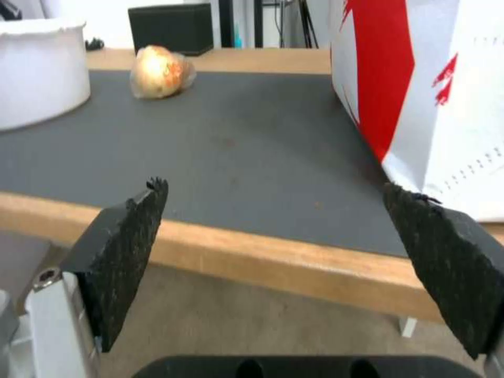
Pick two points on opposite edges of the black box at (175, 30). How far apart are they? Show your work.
Real span ≈ 22.9 cm
Opposite edges: (132, 33), (211, 28)
Span in the image = √((211 − 132)² + (33 − 28)²) = 79 px
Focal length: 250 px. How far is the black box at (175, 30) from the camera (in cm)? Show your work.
Depth = focal length × real span ÷ span in the image = 250 × 22.9 ÷ 79 = 72.5 cm
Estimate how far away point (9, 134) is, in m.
0.37
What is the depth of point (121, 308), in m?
0.09
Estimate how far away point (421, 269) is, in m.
0.10
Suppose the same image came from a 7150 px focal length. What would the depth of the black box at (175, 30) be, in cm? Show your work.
Depth = focal length × real span ÷ span in the image = 7150 × 22.9 ÷ 79 = 2072.6 cm
